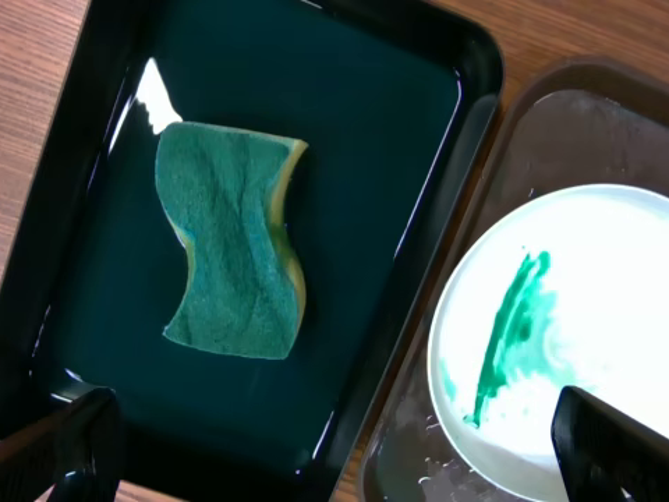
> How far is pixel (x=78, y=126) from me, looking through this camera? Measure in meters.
0.221m, roughly.
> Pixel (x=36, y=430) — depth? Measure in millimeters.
Close to 73mm.
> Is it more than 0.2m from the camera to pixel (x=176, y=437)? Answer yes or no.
yes
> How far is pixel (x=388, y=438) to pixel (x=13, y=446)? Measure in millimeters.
Estimated: 234mm.
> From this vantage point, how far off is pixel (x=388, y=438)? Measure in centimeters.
About 27.1cm.
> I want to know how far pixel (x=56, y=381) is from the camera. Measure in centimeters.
Close to 25.6cm.
